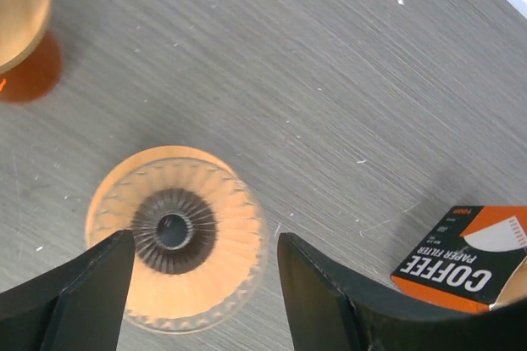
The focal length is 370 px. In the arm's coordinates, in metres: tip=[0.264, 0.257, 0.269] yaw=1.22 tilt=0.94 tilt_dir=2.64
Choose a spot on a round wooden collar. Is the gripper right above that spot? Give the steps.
Round wooden collar: pixel (174, 188)
Where the gripper would land: (175, 229)
Offset right in the image ≈ -0.001 m
Offset up in the image ≈ 0.028 m
Image right, in the arm's axes = (cos(yaw), sin(yaw)) = (cos(1.22), sin(1.22)) = (0.344, 0.939)
Image up, in the arm's axes = (-sin(yaw), cos(yaw)) = (-0.939, 0.344)
Move = offset right × image right + offset up × image up = -0.001 × (0.344, 0.939) + 0.028 × (-0.939, 0.344) = (-0.027, 0.009) m
Goal = tip + move = (0.264, 0.257) + (-0.027, 0.009) = (0.237, 0.266) m
Distance to move = √((-0.027)² + 0.009²) = 0.028 m
Lined up (within 0.02 m)? 0.028 ≥ 0.02, so no
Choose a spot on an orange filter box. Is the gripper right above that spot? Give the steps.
Orange filter box: pixel (493, 258)
Where the gripper would land: (175, 229)
Offset right in the image ≈ 0.325 m
Offset up in the image ≈ -0.035 m
Image right, in the arm's axes = (cos(yaw), sin(yaw)) = (cos(1.22), sin(1.22)) = (0.344, 0.939)
Image up, in the arm's axes = (-sin(yaw), cos(yaw)) = (-0.939, 0.344)
Move = offset right × image right + offset up × image up = 0.325 × (0.344, 0.939) + (-0.035) × (-0.939, 0.344) = (0.145, 0.293) m
Goal = tip + move = (0.264, 0.257) + (0.145, 0.293) = (0.409, 0.550) m
Distance to move = √(0.145² + 0.293²) = 0.327 m
Lined up (within 0.02 m)? 0.327 ≥ 0.02, so no
